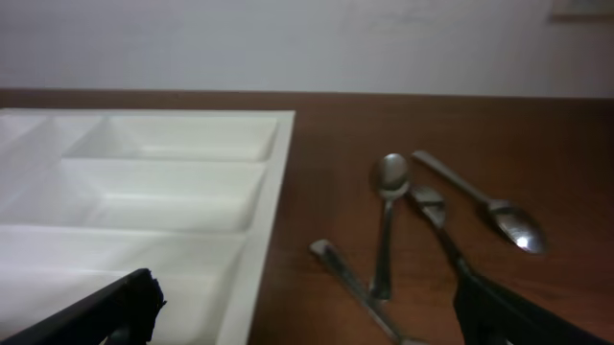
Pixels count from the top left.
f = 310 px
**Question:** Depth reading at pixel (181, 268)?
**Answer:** 11.7 inches.

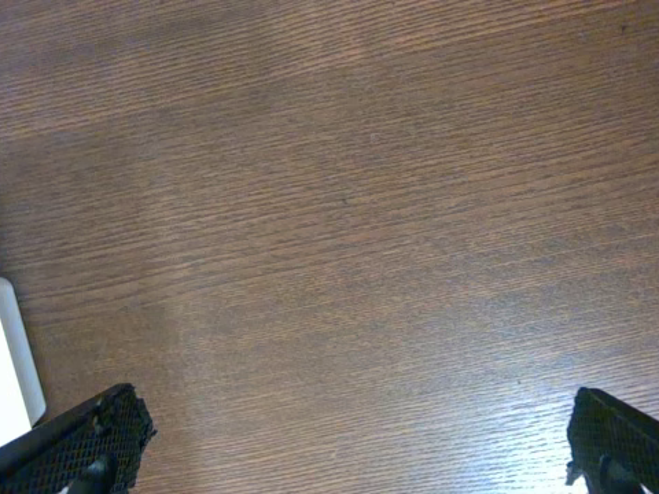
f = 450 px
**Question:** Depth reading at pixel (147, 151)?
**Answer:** 10.2 inches.

